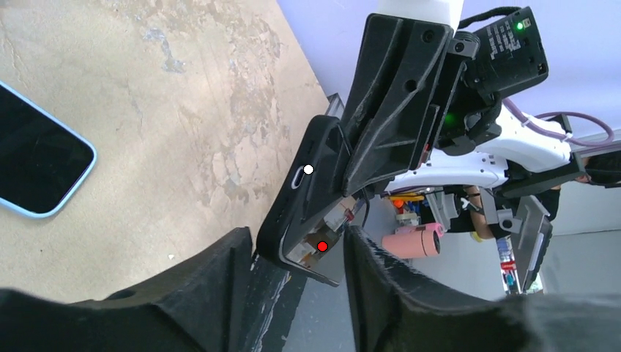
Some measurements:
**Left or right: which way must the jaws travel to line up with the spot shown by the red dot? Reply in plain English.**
Compared with the jaws, the spot shown by the red dot is off to the right.

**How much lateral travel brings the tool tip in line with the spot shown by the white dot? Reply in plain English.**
I need to move sideways to line up with the spot shown by the white dot, and the move is 0.5cm to the right.

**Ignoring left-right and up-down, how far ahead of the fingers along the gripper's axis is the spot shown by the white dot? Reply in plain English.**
The gripper's remaining advance to be level with the spot shown by the white dot is 2.6cm.

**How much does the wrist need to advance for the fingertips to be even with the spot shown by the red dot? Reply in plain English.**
For the fingertips to be even with the spot shown by the red dot, the arm must advance 1.5cm.

